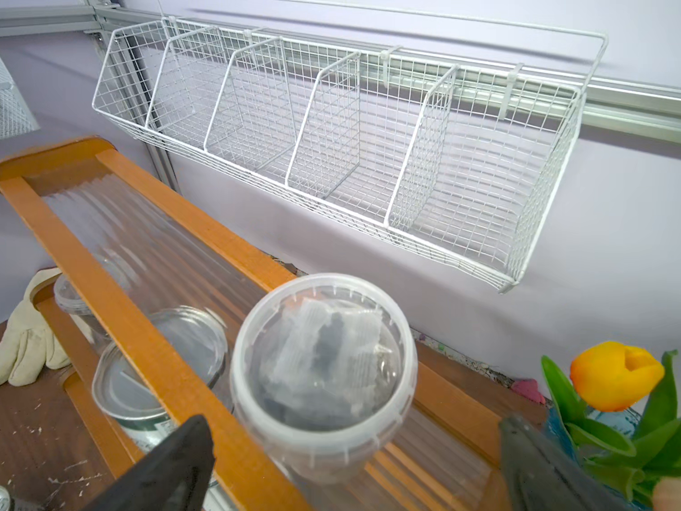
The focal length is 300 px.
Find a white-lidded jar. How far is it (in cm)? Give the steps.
Location: (324, 351)
Edge pixels: (257, 440), (392, 300)
Size in the image = √((392 - 257)² + (440 - 300)²) = 194 px
Real size ≈ 6.7 cm
Depth = focal length × real size / size in the image = 300 × 6.7 / 194 = 10.4 cm
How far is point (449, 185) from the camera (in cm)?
37.8
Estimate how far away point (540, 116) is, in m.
0.282
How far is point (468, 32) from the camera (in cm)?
28.4
